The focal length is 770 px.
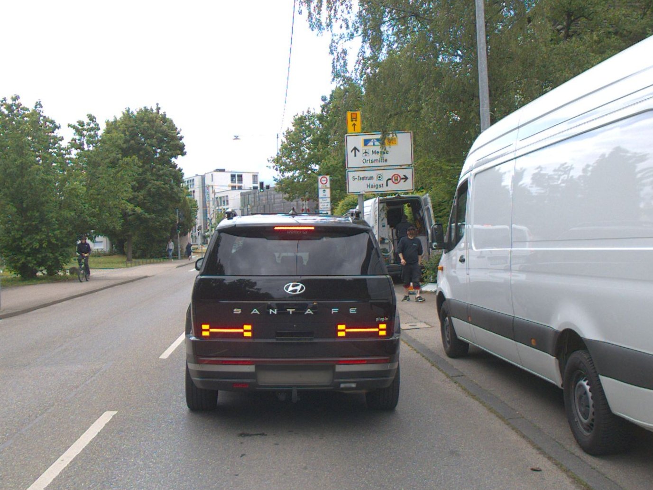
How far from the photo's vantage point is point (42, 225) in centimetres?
3152

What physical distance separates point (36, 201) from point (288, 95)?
40.8ft

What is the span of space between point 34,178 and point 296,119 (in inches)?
1349

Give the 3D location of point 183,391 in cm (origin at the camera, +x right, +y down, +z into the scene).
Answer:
(-145, 141, 772)

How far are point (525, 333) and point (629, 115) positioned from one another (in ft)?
7.98

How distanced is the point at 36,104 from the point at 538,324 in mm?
28826

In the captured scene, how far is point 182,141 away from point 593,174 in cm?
5637

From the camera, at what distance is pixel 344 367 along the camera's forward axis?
6.03 meters

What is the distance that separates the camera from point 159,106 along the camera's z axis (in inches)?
2378

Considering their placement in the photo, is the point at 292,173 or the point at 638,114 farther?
the point at 292,173

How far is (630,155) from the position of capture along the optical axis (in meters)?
4.78

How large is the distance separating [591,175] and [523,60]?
13.8m

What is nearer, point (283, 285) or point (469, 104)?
point (283, 285)

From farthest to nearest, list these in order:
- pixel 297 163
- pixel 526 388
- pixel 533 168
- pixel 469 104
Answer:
pixel 297 163 → pixel 469 104 → pixel 526 388 → pixel 533 168

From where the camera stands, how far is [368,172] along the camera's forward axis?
907 inches

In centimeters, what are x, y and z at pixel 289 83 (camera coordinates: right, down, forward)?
(-117, -486, 2416)

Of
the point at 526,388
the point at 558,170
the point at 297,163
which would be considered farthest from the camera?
the point at 297,163

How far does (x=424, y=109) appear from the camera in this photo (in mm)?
21907

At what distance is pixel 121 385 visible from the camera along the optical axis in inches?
315

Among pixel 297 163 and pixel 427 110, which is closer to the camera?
pixel 427 110

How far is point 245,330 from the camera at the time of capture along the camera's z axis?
604 cm

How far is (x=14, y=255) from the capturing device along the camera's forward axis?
3184cm

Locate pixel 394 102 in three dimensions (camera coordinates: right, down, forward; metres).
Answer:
(1.98, -3.95, 22.40)
